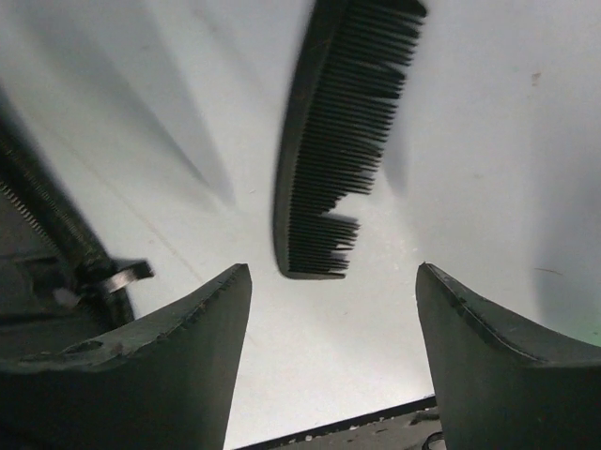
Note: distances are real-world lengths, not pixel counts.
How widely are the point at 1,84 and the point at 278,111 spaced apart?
3.47 inches

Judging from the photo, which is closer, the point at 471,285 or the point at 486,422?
the point at 486,422

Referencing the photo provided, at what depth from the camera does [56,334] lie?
0.191 m

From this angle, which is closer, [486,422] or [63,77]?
[486,422]

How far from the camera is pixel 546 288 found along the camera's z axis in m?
0.184

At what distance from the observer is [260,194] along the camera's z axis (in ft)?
0.520

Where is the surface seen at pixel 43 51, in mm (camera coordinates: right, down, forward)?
(-78, -53, 130)

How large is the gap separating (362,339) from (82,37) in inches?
6.85

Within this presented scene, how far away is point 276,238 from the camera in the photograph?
6.71 inches

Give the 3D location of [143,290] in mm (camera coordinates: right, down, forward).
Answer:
(-72, 30, 191)

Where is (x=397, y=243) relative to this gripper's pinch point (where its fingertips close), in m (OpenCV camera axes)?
(0.030, -0.010, 0.022)

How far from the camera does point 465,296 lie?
0.104 meters

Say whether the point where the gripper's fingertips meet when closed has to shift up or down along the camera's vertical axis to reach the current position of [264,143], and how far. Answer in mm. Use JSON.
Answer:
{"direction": "up", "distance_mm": 47}

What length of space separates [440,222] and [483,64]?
0.064m

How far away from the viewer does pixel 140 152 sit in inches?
5.88

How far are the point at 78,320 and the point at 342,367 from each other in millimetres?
133

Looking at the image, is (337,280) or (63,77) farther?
(337,280)

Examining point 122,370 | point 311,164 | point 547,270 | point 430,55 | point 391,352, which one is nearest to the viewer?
point 122,370

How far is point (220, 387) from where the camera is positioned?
0.368 ft

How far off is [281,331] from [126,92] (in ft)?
0.424

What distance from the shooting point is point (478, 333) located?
0.274ft

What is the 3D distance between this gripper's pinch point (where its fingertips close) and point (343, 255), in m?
0.028

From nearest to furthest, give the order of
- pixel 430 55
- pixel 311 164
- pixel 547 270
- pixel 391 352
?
pixel 430 55
pixel 311 164
pixel 547 270
pixel 391 352

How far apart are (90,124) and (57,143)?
0.051 feet

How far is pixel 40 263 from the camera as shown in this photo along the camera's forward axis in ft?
0.566

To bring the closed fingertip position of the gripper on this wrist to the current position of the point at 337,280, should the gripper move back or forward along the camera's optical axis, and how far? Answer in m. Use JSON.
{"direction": "forward", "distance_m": 0.036}

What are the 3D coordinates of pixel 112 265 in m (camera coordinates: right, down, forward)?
(-0.080, 0.017, 0.179)
